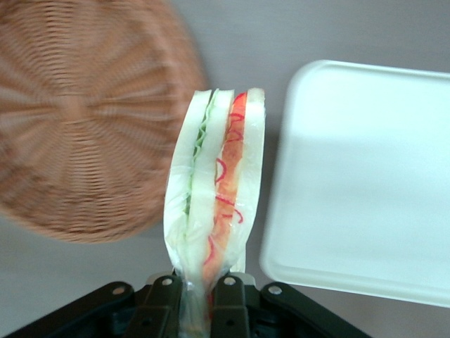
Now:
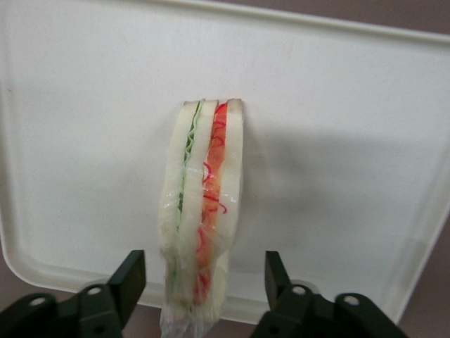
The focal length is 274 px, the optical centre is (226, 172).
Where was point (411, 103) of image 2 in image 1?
out of view
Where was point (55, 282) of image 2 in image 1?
[291, 279]
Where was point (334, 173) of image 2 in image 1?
out of view
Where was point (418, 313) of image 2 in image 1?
out of view
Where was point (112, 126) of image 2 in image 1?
[372, 161]
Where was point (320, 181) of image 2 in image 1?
out of view
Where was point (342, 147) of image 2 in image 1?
out of view
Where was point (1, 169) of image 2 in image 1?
[273, 193]
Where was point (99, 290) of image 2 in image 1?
on the gripper
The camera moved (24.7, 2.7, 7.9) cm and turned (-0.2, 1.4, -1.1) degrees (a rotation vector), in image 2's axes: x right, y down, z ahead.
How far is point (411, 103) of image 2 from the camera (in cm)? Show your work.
Same point in image 1: out of view, so can't triangulate
Depth by eye: about 20.0 cm
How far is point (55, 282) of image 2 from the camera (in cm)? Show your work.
Same point in image 1: (291, 279)
Lens distortion: small
Corrected for the turn = (291, 279) rotated by (0.2, -1.4, 1.1) degrees = (282, 278)
Parallax in x = 282 - 55 = 227 px
Pixels from centre = 282 - 226 = 56 px
Depth = (focal length * move right - pixels from centre * move ahead) / parallax = (274 * 24.7 - 56 * 7.9) / 227 = (6767.8 - 442.4) / 227 = 6325.4 / 227 = 27.9 cm
